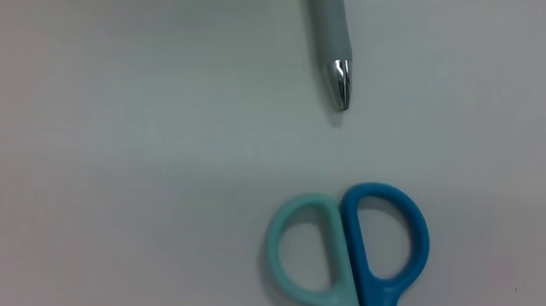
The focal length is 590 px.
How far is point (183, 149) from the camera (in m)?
0.201
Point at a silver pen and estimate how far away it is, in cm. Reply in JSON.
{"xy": [325, 15], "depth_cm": 20.4}
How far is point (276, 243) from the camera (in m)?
0.191
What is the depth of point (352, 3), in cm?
21.2
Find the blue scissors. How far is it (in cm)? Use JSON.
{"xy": [349, 252], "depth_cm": 19.2}
